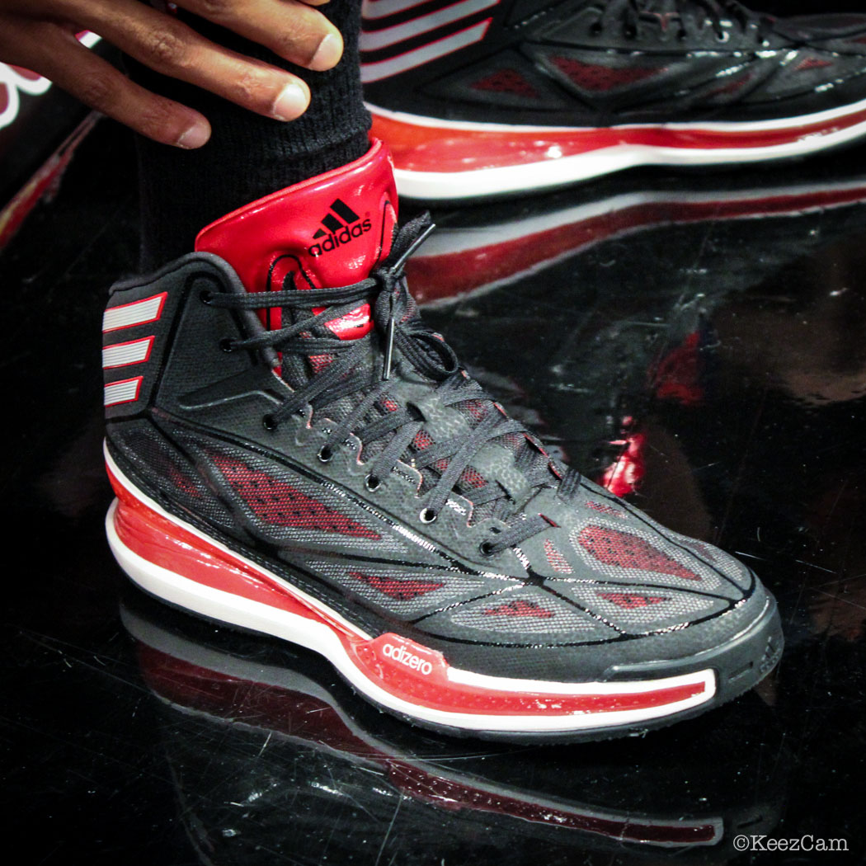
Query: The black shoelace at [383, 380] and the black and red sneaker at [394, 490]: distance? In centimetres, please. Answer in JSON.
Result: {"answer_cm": 5.0}
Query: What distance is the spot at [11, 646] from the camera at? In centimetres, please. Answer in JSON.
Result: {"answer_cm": 70.4}
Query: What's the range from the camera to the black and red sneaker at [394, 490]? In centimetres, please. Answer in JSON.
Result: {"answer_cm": 65.7}
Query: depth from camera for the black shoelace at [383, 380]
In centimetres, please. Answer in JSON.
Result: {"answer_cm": 66.3}
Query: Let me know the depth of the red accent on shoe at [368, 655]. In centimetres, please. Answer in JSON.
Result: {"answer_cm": 66.2}
